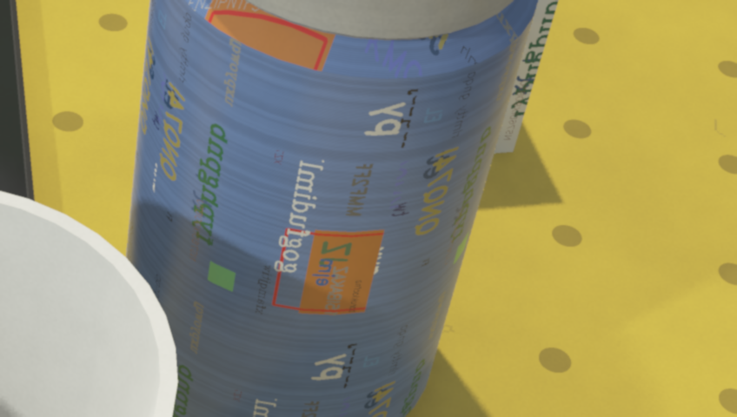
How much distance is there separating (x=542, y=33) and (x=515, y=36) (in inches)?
5.27

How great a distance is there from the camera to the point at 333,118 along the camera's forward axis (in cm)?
31.6

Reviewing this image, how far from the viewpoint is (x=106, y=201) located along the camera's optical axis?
44.7 cm

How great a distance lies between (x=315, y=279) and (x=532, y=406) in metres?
0.096

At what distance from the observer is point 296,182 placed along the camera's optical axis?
0.328 meters

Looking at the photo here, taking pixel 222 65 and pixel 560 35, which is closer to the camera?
pixel 222 65

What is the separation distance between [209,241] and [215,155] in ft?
0.076

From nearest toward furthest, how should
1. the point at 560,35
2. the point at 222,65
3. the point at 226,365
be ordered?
the point at 222,65
the point at 226,365
the point at 560,35

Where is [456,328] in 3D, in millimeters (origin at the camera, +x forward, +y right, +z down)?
(434, 23, 31)

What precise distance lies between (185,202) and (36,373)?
4.6cm

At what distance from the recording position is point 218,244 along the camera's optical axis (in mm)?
346

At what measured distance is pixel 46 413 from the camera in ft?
1.099

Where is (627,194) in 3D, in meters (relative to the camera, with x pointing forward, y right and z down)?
(0.484, 0.075, -0.004)

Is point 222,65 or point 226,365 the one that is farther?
point 226,365

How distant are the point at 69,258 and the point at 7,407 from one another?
0.145 ft

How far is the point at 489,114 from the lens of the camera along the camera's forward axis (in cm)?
33.6

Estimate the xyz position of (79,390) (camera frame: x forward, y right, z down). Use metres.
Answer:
(0.325, -0.056, 0.035)

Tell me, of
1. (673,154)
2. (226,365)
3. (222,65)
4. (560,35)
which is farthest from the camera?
(560,35)

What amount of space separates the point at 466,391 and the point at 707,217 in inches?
4.17

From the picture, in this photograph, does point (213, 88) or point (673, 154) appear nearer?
point (213, 88)

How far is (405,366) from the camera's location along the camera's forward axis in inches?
15.02

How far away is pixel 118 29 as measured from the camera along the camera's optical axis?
1.639 feet

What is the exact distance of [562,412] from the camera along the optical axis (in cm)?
41.9
